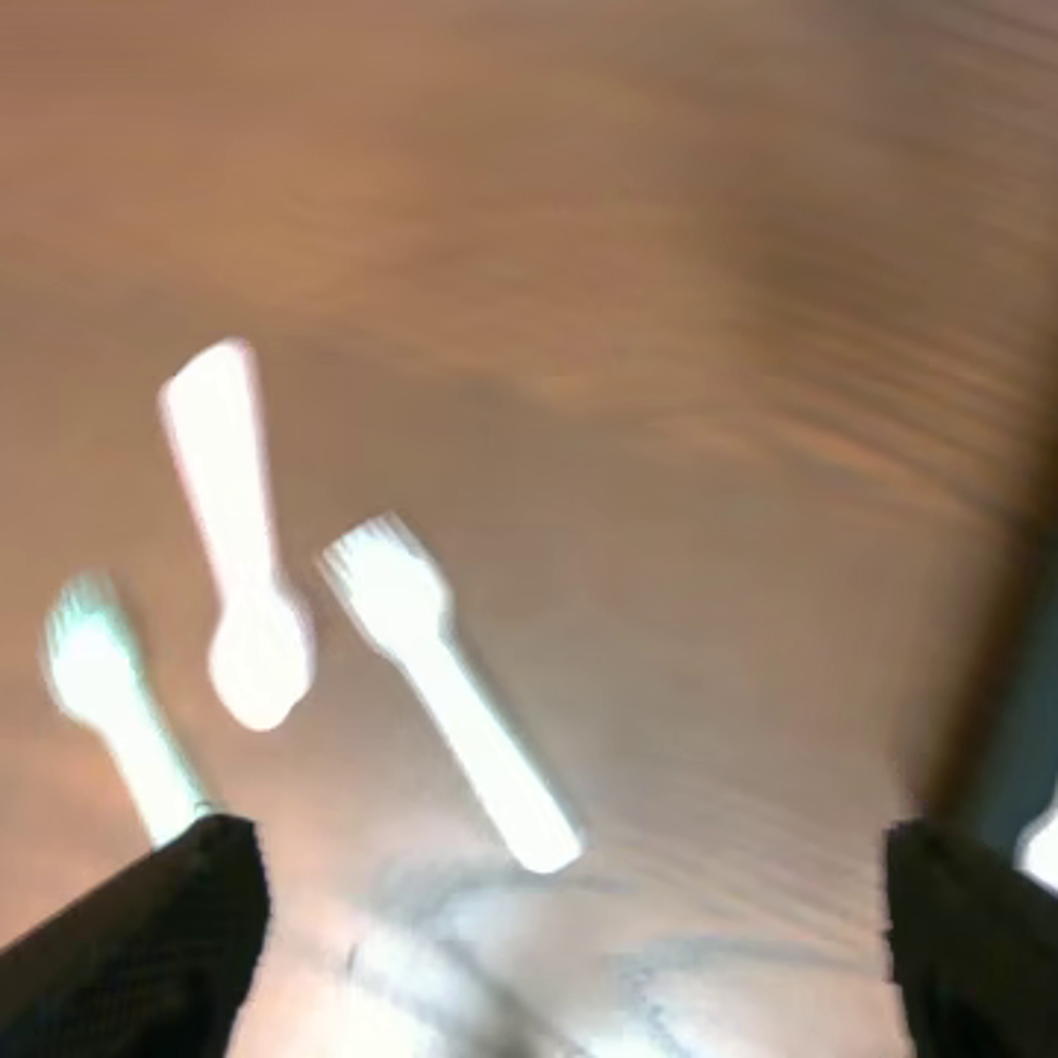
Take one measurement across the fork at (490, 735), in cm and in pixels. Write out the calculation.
Physical size ≈ 16.5 cm
Endpoints: (353, 530), (573, 860)
Size in the image = sqrt((573 - 353)^2 + (860 - 530)^2) = 397 px
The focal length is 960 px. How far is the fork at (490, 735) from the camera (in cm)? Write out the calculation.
Depth = focal length * physical size / size in the image = 960 * 16.5 / 397 = 39.9 cm
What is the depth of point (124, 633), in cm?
41.8
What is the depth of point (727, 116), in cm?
40.7
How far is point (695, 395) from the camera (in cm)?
40.0
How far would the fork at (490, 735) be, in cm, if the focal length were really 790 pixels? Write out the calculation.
Depth = focal length * physical size / size in the image = 790 * 16.5 / 397 = 32.8 cm
